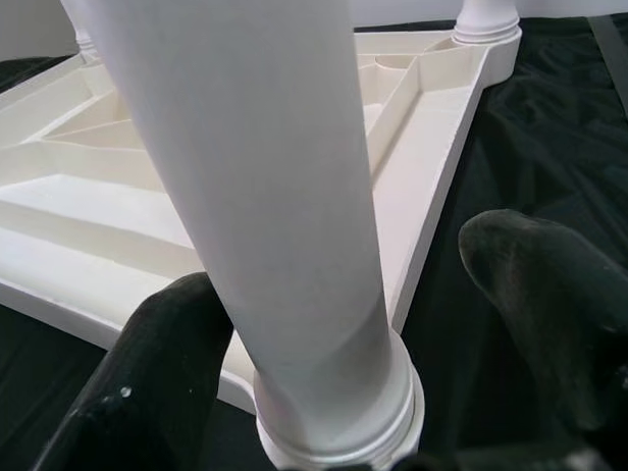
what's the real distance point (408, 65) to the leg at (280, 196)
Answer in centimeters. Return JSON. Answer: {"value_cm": 31.2}
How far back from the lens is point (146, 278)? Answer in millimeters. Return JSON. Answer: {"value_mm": 212}
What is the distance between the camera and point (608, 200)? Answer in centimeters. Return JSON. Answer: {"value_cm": 20.7}
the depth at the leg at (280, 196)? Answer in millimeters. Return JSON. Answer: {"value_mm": 58}
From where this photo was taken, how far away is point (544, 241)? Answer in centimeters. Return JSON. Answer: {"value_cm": 7.6}
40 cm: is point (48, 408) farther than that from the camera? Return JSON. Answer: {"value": false}
